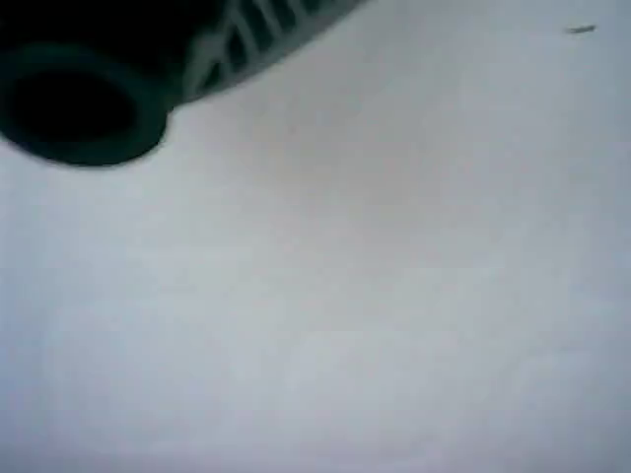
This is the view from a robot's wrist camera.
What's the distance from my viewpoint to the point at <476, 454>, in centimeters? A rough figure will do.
About 19 cm from the camera.
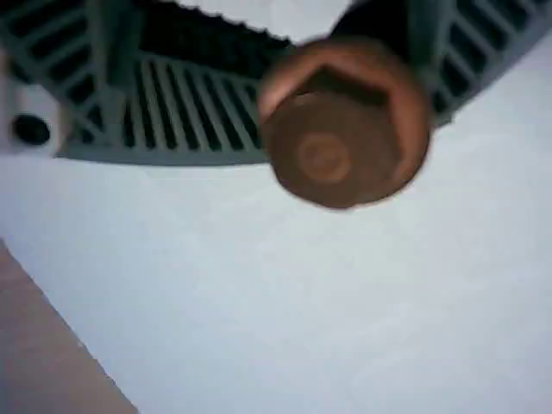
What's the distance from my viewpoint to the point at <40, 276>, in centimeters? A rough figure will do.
About 19 cm from the camera.
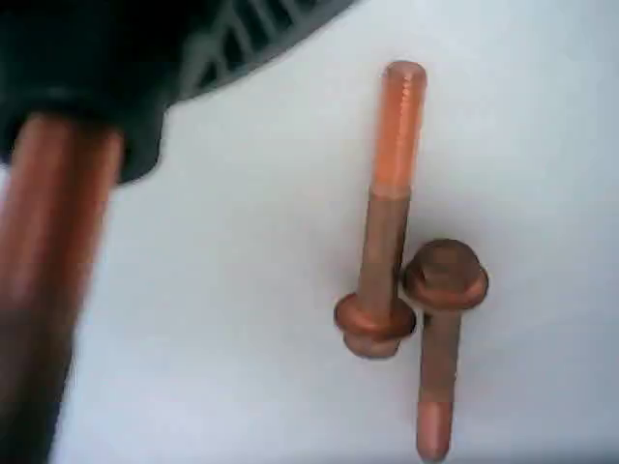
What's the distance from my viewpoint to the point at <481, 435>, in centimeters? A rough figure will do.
About 19 cm from the camera.
